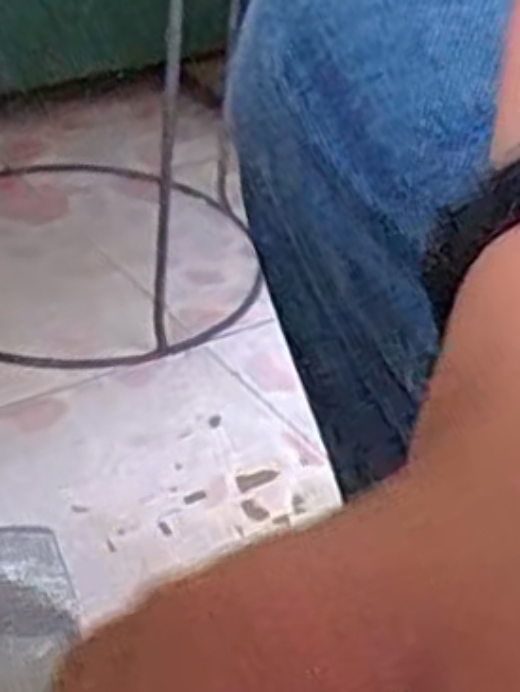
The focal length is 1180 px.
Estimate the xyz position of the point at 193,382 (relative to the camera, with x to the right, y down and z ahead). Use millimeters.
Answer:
(-54, 31, 967)

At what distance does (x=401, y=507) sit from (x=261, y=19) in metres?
0.23

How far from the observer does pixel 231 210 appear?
3.978 ft

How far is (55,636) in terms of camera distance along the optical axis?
62.8 centimetres

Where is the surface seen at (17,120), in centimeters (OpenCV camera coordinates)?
(-26.0, -24.2, 126.8)

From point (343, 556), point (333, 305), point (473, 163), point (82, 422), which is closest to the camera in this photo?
point (343, 556)

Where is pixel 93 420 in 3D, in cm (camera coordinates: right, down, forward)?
(-12.9, 5.8, 91.2)

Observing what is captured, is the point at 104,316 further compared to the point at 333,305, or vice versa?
the point at 104,316

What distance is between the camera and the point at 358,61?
36.1 cm

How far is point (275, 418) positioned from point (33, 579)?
0.33 meters

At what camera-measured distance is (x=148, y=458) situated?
0.87 meters

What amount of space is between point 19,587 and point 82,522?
18.3cm

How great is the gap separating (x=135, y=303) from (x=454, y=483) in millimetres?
856

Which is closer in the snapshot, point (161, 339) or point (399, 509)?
point (399, 509)

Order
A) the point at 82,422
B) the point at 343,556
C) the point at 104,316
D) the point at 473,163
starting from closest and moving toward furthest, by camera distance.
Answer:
the point at 343,556
the point at 473,163
the point at 82,422
the point at 104,316

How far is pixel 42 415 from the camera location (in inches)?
35.95

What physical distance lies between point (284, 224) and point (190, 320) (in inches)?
25.10

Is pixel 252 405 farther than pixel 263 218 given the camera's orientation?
Yes

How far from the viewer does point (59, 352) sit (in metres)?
0.97

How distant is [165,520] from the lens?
0.83 m

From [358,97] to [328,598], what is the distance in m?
0.22

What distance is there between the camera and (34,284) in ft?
3.49

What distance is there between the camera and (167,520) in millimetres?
825
